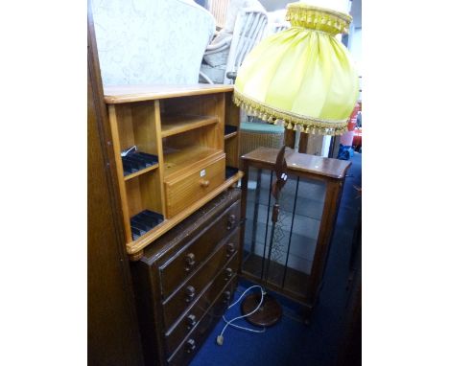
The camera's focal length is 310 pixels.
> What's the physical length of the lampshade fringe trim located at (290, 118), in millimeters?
407
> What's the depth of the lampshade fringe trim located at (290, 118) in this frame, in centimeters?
107.8
